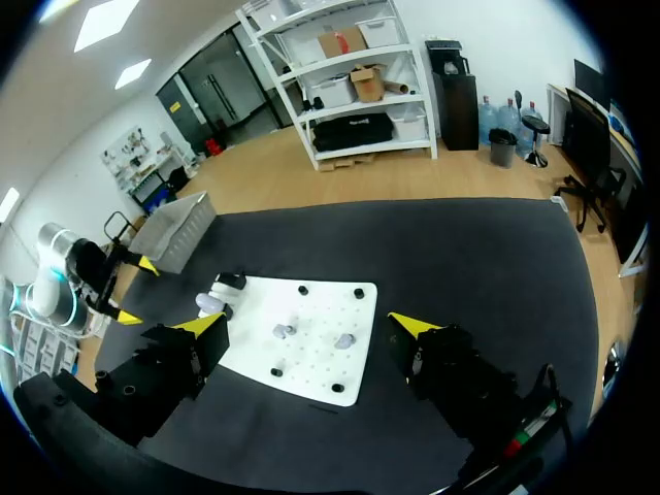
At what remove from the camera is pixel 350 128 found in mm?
1728

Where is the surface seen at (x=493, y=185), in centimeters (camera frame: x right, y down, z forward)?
(128.5, -40.5, 115.7)

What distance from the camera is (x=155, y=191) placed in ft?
9.826

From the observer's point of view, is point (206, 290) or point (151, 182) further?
point (151, 182)

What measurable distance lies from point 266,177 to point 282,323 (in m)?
2.277

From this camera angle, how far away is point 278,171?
2.337 meters

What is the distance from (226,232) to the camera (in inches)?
20.01

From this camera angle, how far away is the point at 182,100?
301.1 centimetres

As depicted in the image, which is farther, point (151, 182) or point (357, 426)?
point (151, 182)

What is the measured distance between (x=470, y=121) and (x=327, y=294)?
1.921 m

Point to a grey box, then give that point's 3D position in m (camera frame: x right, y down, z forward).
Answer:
(176, 230), at (-0.341, -0.026, 0.458)

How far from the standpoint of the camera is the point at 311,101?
1.720m

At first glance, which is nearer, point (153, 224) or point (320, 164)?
point (153, 224)

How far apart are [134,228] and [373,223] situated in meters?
3.608

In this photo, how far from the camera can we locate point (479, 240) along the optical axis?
25.4 cm

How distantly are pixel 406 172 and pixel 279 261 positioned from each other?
5.050ft

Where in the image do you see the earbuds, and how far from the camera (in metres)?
(281, 330), 0.260 metres

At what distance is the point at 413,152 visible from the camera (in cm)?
172.2

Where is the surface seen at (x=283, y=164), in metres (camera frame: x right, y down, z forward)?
(-0.385, -0.896, 2.435)
